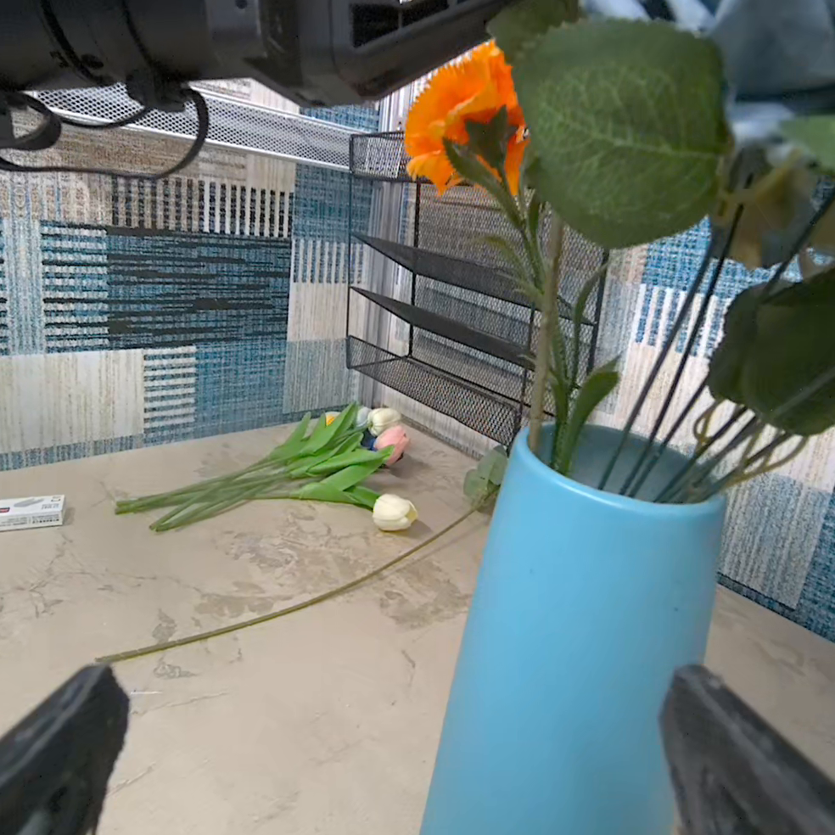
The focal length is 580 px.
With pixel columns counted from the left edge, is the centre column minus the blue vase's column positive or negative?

negative

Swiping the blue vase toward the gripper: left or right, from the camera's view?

left

